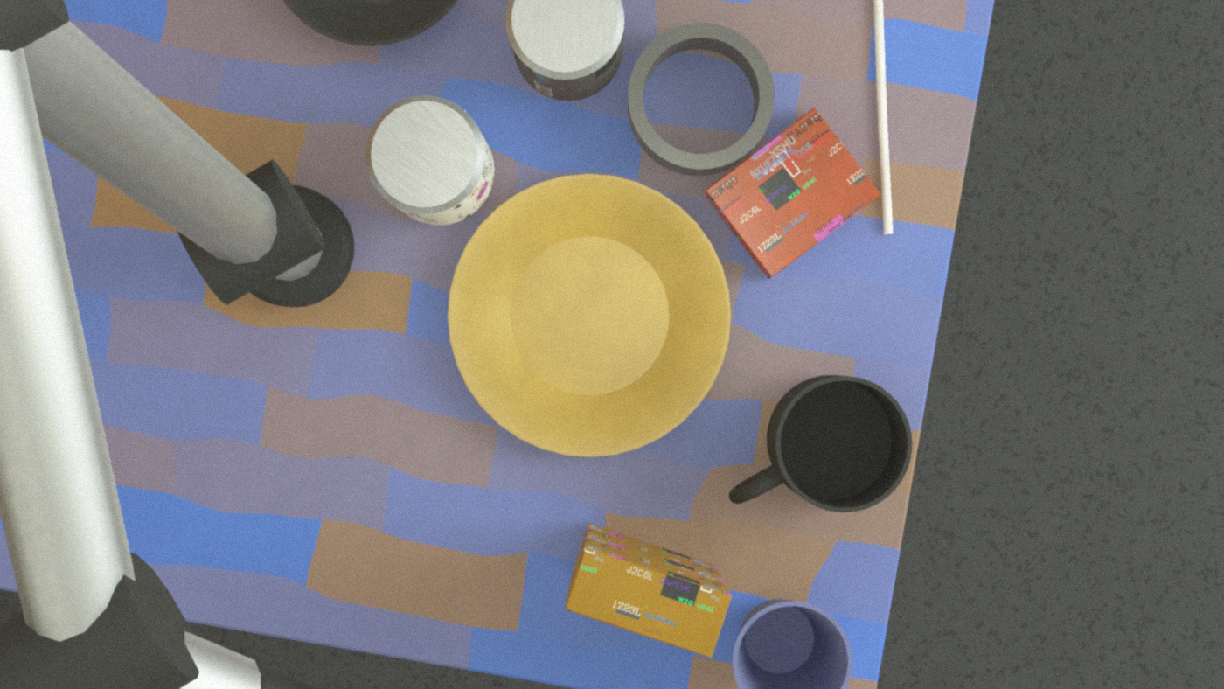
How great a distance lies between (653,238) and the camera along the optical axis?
4.317 feet

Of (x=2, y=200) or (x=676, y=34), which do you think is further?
(x=676, y=34)

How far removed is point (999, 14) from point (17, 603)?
115.7 centimetres

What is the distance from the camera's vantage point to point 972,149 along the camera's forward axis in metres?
1.985

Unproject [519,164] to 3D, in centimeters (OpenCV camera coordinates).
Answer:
(-6.2, -12.1, 132.6)

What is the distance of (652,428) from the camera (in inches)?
51.51

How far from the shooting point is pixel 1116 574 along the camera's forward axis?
1982mm

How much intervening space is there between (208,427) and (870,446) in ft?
1.464

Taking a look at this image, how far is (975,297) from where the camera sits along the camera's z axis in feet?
6.508

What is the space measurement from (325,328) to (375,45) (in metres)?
0.193

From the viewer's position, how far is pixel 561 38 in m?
1.217

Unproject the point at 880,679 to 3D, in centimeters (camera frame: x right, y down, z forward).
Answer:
(27.1, 33.8, 198.1)

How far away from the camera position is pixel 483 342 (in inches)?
51.71

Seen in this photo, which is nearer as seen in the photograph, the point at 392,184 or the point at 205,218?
the point at 205,218

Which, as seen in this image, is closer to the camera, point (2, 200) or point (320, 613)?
point (2, 200)

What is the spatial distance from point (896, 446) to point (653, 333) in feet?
0.585

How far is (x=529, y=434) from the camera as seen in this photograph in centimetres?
130.7
